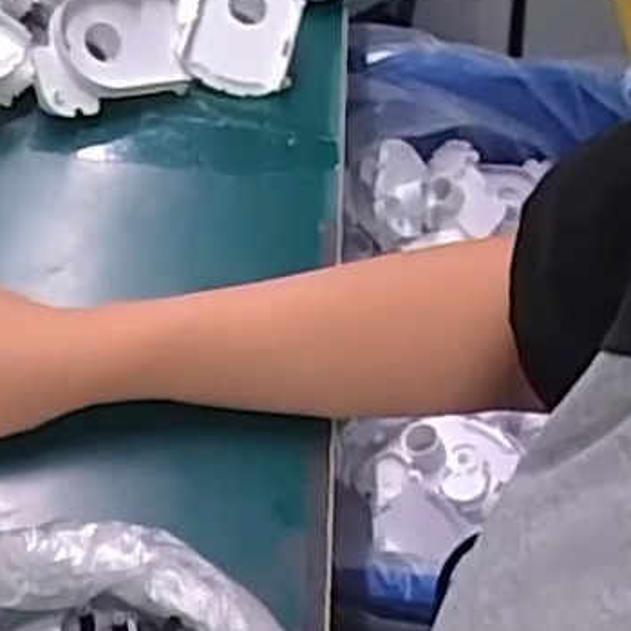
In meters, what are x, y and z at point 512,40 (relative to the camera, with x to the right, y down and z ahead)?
(0.240, -0.342, 1.382)

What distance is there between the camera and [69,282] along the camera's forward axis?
521mm

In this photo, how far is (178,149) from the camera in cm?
59.3

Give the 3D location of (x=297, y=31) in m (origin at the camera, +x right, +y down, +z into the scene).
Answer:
(-0.013, -0.167, 0.633)

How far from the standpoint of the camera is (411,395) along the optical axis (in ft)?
1.550

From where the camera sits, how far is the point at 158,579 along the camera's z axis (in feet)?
1.307

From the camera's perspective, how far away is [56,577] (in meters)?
0.394

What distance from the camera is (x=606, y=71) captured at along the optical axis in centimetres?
91.4

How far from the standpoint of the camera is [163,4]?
0.614m

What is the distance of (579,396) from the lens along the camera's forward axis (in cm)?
31.7

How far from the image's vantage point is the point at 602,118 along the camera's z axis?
93.2cm

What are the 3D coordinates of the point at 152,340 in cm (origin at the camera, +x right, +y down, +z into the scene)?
(-7.1, 1.1, 45.3)

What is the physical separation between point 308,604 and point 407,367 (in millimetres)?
111

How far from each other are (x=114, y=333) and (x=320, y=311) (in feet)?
0.295
